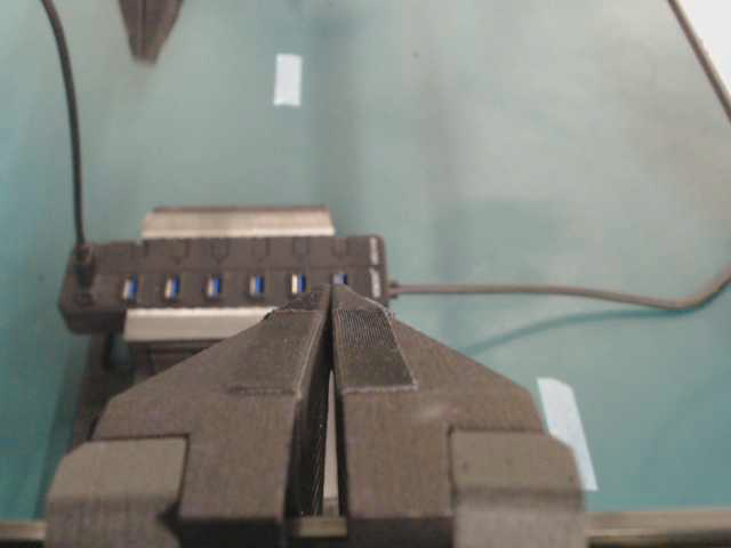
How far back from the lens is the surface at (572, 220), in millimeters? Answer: Around 457 millimeters.
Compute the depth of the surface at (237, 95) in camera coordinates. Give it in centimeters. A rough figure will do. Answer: Around 52 centimeters.
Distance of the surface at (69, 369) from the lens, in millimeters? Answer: Around 385 millimeters.
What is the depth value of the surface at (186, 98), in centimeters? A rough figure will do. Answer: Around 52 centimeters.
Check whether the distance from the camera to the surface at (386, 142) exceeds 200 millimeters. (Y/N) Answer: Y.
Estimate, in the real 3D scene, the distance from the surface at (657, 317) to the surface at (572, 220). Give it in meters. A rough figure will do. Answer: Around 0.08 meters.
